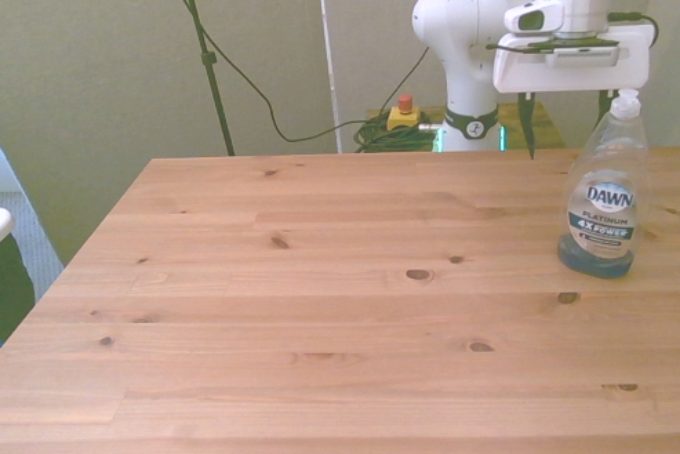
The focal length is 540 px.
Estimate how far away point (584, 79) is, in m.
0.710
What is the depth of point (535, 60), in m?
0.707
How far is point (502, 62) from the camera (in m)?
0.705
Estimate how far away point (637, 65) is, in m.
0.697
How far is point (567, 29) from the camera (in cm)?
66.3
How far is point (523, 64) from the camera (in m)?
0.708
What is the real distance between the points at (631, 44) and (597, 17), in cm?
6.6
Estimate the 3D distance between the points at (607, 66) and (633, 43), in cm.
4.1
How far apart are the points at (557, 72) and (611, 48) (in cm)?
7.1
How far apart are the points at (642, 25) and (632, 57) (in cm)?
4.1
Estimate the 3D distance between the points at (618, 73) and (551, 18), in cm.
12.3
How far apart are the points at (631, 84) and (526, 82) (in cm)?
13.5
